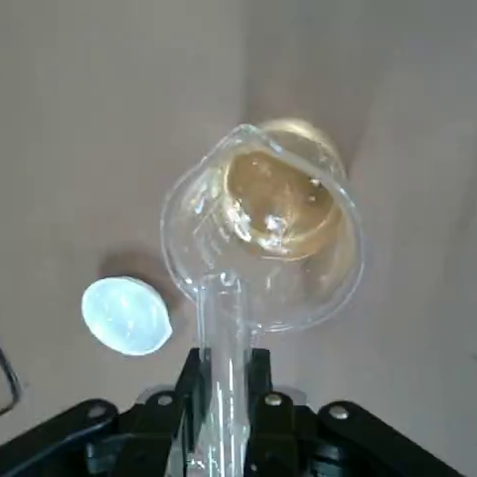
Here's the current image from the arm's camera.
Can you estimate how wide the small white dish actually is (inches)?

2.6 inches

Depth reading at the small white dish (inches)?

10.9 inches

